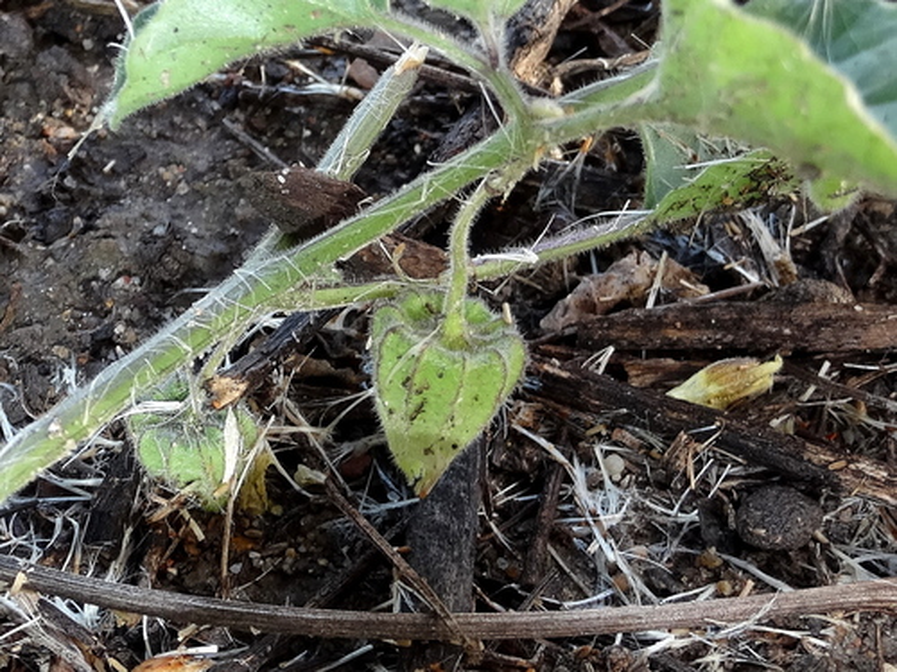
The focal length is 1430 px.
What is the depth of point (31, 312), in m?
0.260
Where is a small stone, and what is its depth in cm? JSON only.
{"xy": [777, 518], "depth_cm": 24.6}
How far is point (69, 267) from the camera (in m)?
0.264
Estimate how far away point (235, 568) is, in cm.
24.2
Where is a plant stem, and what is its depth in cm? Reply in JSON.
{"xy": [461, 266], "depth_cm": 20.6}
